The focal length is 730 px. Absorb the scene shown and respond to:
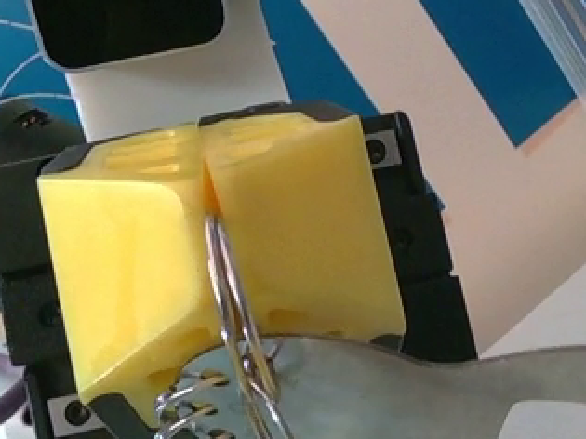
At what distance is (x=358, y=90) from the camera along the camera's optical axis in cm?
78.3

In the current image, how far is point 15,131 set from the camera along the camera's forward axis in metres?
0.239

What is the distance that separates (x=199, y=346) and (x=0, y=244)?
3.45 inches

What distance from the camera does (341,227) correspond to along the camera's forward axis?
0.097 meters

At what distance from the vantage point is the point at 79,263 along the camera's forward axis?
9.7 cm

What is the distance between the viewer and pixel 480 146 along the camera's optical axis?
0.822m

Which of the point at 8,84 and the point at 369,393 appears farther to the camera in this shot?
the point at 8,84

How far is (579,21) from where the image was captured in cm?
81.2

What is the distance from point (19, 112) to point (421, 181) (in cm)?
14.1

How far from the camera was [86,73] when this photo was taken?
0.167 metres

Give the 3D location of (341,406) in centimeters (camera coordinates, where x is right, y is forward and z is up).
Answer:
(0.8, 11.3, -2.9)

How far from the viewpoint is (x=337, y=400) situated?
0.112 meters

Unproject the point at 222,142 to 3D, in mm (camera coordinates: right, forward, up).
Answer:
(-11, 112, 12)

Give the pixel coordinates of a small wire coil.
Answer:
(183, 426)

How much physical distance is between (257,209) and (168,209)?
11mm

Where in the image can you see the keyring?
(235, 305)

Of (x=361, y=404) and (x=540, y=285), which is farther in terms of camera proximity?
(x=540, y=285)

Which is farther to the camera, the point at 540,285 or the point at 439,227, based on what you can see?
the point at 540,285

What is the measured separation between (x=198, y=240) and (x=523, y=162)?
0.806 m
